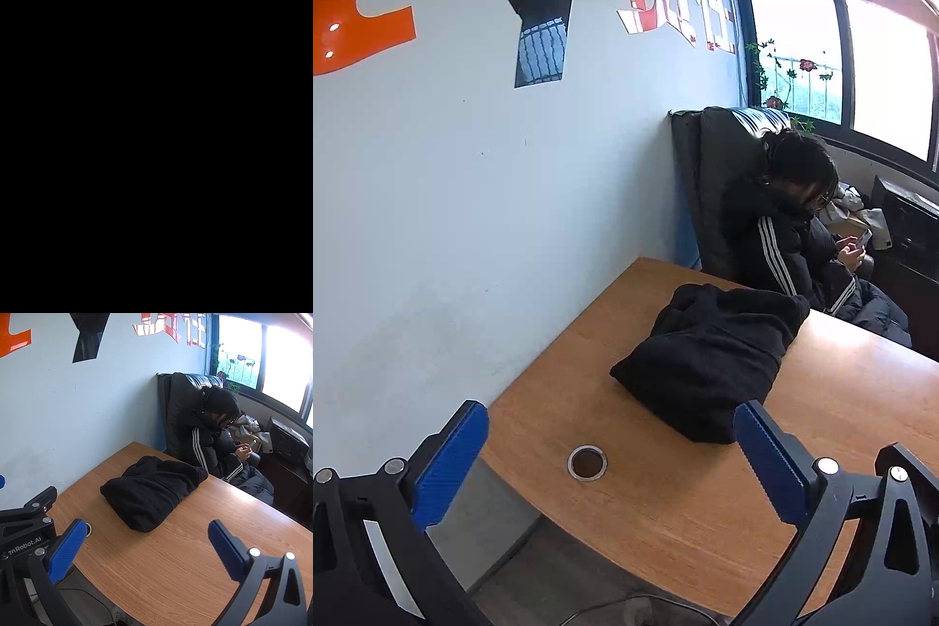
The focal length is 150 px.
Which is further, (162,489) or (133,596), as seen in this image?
(162,489)

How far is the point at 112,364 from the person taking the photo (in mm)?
519

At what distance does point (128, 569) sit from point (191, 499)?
360 millimetres

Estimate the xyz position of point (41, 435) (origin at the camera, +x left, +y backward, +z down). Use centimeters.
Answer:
(41.6, -40.9, -13.0)

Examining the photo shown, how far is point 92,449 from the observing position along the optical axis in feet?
2.161

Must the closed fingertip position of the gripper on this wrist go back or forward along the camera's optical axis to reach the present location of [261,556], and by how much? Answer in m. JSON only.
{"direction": "back", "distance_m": 0.066}

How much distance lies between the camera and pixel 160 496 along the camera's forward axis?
0.519m

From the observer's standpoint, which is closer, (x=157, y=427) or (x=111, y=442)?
(x=111, y=442)

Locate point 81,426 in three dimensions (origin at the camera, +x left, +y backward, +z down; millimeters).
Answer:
(315, -552, -188)

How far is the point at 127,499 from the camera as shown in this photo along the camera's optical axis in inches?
19.19

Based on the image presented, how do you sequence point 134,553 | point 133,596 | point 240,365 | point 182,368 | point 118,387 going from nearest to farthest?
1. point 133,596
2. point 134,553
3. point 118,387
4. point 182,368
5. point 240,365

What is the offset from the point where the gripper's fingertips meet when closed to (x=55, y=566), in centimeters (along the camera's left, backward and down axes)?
(5.0, 7.1, 1.3)

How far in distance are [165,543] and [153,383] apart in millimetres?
852

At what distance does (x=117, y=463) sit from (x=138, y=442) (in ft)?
0.867

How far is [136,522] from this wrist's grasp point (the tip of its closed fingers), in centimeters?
35.2

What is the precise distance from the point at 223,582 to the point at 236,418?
2.743 ft

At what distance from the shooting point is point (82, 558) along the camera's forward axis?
0.382 metres

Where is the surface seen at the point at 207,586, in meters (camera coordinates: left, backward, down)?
(-0.165, -0.330, 0.355)

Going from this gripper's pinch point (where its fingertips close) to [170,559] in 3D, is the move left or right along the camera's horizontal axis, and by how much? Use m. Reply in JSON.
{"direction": "right", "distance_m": 0.056}

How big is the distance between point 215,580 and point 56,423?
78.0cm

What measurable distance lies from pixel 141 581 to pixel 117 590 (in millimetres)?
81

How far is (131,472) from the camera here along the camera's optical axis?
62.3cm

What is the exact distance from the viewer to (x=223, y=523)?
19.74 inches

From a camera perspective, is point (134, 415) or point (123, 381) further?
point (134, 415)

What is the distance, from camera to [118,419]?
715 millimetres

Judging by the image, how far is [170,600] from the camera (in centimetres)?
30.1

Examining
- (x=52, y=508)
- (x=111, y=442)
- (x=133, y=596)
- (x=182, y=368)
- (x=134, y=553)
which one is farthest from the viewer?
(x=182, y=368)
